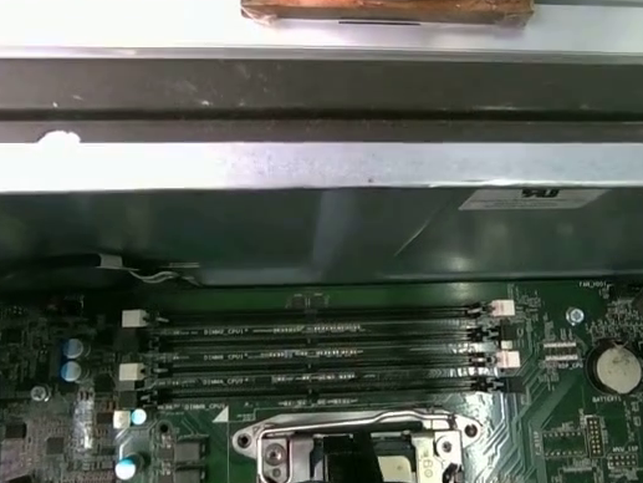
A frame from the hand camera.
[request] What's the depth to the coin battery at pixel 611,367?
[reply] Maybe 208 mm.
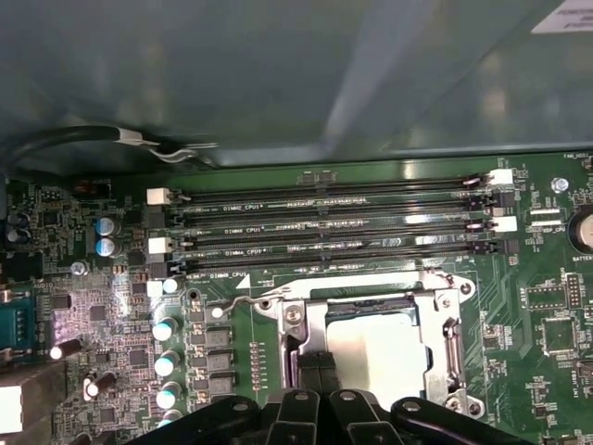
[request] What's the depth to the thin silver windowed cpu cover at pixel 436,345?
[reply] Maybe 164 mm.
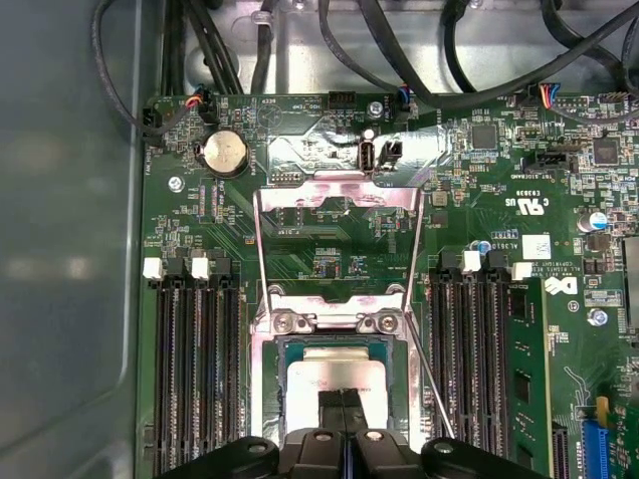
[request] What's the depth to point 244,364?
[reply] Maybe 179 mm.
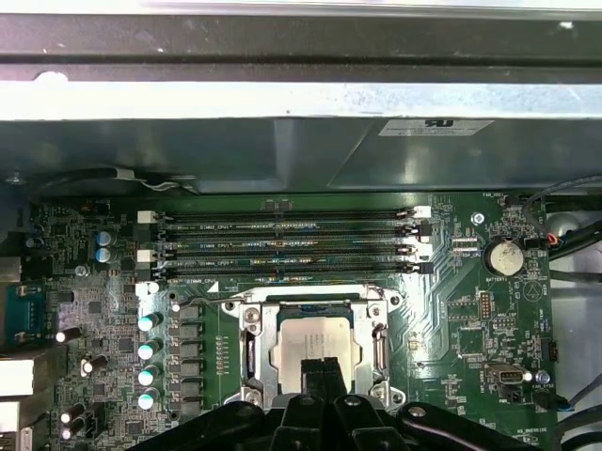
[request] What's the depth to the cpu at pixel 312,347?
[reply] Maybe 204 mm.
